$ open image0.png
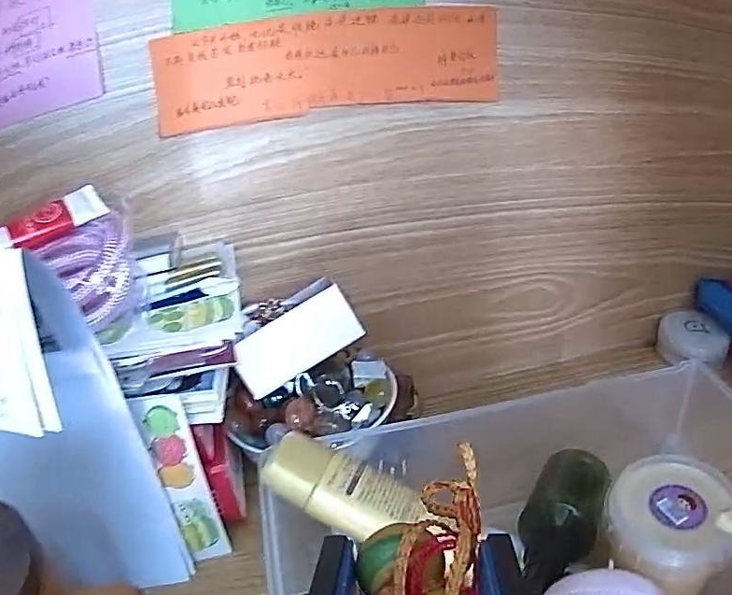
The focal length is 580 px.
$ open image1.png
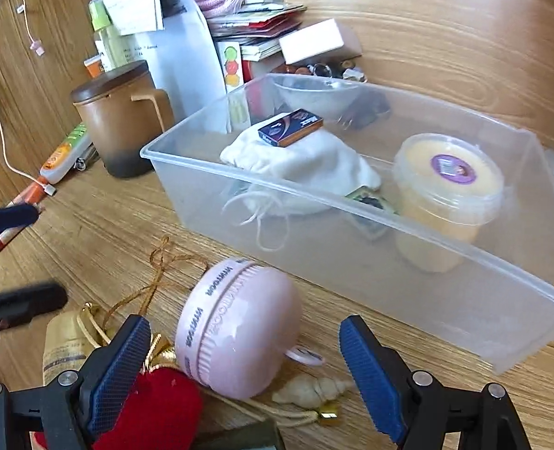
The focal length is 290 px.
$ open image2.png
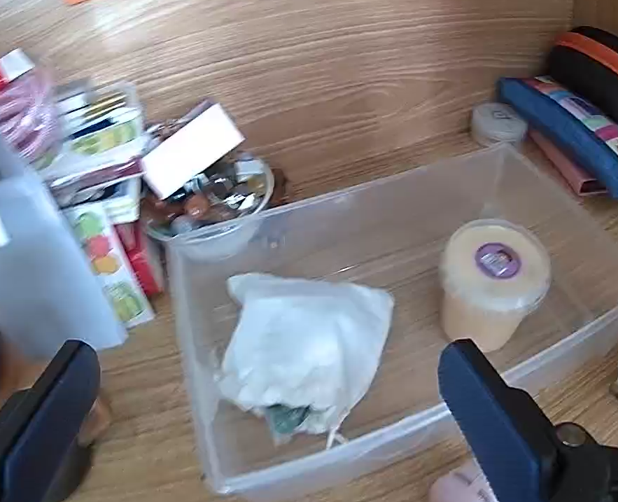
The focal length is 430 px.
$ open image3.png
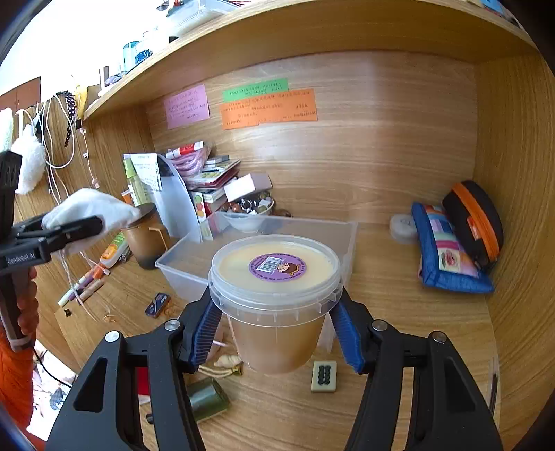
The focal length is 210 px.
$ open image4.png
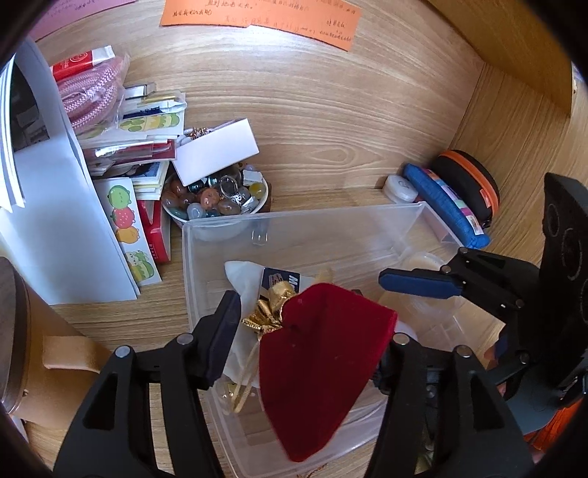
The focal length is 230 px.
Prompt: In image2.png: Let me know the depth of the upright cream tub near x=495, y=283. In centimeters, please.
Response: 22.7

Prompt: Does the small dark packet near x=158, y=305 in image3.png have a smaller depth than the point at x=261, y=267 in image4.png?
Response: no

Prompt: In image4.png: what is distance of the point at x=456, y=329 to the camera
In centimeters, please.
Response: 21.1

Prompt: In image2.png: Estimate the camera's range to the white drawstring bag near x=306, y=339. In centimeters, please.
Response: 22.9

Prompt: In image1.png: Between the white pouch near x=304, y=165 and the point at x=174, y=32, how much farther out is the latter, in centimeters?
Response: 6.2

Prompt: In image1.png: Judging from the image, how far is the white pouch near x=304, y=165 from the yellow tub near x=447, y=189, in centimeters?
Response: 10.1

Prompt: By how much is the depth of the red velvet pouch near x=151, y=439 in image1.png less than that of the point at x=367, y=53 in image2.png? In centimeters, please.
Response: 28.3

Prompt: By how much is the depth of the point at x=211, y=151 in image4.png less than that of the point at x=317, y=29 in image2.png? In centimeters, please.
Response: 16.2

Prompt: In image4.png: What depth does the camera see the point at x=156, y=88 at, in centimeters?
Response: 15.2

